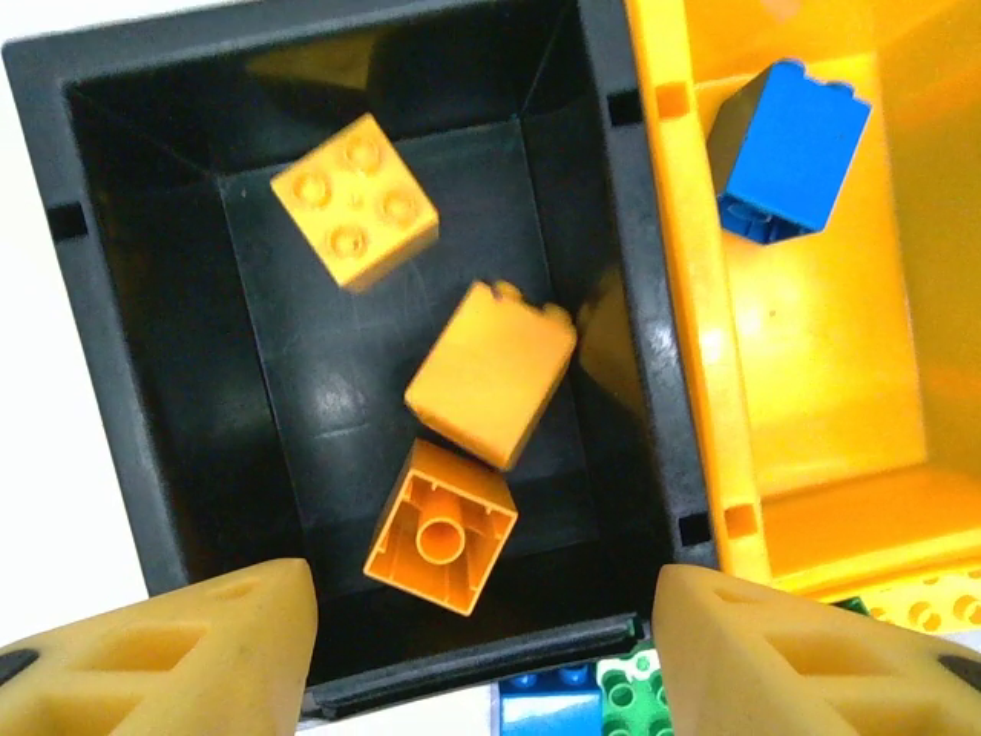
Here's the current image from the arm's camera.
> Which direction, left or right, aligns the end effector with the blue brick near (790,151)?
right
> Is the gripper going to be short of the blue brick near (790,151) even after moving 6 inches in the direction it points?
no
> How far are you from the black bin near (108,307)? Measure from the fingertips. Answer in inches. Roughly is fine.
around 4 inches
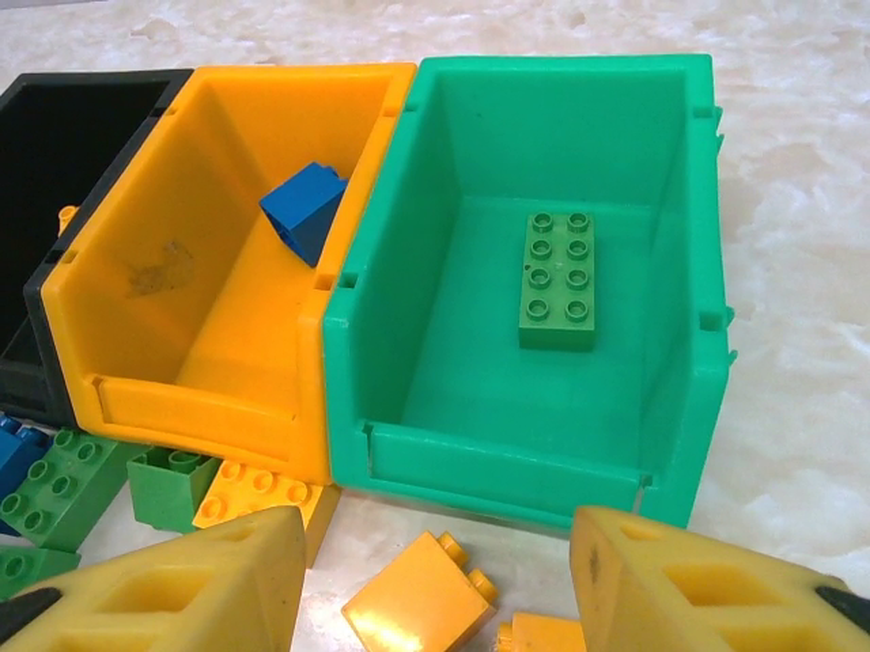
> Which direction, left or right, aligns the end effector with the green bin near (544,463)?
right
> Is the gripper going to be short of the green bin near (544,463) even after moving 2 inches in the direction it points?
yes
